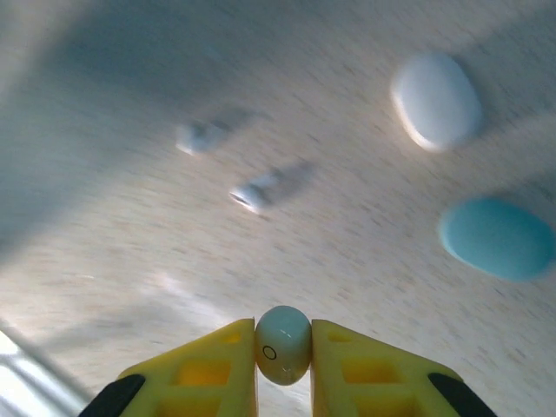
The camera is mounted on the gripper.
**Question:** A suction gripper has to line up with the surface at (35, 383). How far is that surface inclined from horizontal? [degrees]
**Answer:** 1

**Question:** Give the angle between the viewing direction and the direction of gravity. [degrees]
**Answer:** 13

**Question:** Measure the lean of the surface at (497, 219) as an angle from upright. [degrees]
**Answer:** 85

